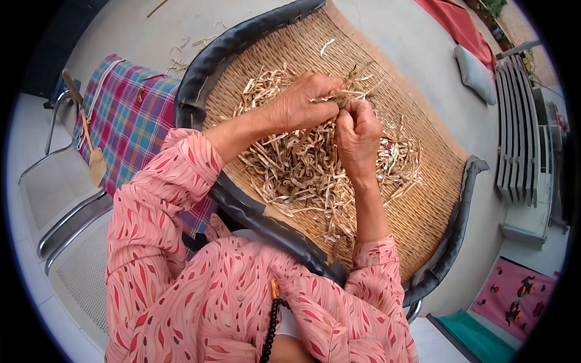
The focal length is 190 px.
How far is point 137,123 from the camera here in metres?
0.418

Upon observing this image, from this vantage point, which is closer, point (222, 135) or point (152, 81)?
point (222, 135)

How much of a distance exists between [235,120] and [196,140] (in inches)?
1.92

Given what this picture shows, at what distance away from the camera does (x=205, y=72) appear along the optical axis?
0.233 m

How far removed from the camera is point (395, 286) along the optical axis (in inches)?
9.18

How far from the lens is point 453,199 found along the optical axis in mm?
359

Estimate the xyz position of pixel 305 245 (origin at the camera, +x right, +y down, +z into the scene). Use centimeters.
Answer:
(2.3, 10.3, 27.8)

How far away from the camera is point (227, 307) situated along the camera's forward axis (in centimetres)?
16.2

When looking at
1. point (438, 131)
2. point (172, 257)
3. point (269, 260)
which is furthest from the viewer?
point (438, 131)

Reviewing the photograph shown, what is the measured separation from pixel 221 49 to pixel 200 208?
0.423m

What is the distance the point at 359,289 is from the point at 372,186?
0.563ft

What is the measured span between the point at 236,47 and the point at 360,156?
0.273m

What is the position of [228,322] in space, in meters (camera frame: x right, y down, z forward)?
(-0.064, 0.145, 0.140)

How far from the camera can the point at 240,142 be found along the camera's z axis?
0.199 m

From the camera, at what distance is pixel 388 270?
258mm

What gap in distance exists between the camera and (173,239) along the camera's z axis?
0.169m

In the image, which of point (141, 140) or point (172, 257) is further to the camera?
point (141, 140)

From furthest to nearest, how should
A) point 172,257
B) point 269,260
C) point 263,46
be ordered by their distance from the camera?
1. point 263,46
2. point 269,260
3. point 172,257

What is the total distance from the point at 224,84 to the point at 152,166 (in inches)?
8.42

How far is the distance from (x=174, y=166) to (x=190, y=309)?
146mm

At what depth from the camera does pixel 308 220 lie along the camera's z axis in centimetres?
41.0

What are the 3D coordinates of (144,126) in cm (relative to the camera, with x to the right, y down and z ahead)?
(-44.7, -16.2, 42.1)
